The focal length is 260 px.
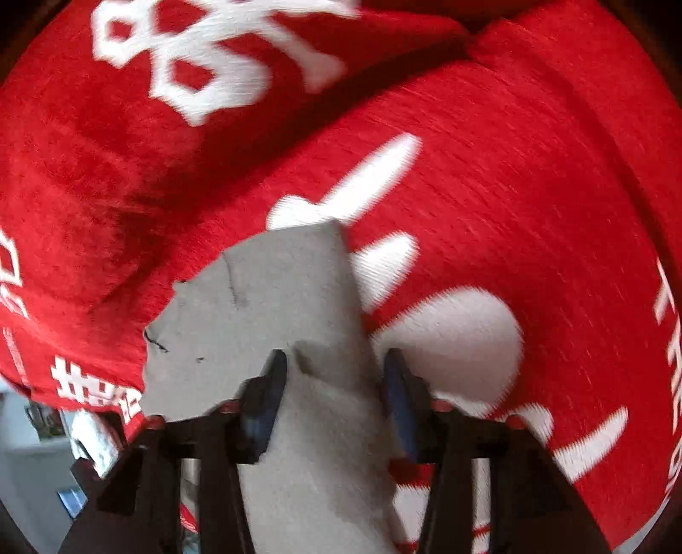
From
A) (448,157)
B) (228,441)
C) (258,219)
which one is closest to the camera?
(228,441)

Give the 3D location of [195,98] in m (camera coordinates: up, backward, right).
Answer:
(0.107, -0.103, -0.078)

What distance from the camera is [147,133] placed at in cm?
10.9

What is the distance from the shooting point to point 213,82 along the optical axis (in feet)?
0.326

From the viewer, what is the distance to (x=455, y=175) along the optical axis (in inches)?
4.30

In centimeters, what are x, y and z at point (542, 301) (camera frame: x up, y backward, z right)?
(-0.5, -8.6, 8.8)

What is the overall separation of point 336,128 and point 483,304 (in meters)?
0.132

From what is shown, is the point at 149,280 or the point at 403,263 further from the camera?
the point at 149,280

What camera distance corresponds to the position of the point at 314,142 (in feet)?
0.500

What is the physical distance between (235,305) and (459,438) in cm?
17.6

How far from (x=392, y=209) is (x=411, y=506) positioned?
6.59 inches

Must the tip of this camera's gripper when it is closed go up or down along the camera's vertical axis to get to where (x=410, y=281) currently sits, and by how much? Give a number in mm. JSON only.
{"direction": "up", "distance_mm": 40}

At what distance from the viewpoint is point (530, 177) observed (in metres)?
0.089

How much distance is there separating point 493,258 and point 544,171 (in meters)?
0.053

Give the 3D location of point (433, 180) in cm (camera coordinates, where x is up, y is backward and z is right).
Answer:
(5.3, -11.5, 4.8)

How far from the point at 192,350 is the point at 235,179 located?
0.176 metres

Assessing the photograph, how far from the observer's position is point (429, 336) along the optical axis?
4.49 inches

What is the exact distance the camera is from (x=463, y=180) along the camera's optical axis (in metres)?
0.107

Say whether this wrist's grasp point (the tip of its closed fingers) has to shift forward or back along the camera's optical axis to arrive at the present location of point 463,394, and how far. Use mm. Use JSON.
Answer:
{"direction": "back", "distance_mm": 26}

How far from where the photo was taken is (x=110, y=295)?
0.726 feet

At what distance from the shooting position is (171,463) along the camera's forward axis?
58 mm

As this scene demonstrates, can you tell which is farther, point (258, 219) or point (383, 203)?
point (258, 219)

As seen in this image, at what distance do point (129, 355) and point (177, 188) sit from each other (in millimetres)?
356

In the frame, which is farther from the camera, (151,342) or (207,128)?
(151,342)

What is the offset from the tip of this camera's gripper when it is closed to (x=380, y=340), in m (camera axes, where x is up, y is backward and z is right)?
(0.011, -0.001, 0.022)

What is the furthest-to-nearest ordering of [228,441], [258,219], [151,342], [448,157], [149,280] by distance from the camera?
[151,342] → [149,280] → [258,219] → [448,157] → [228,441]

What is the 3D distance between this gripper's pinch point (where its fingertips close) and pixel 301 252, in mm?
68
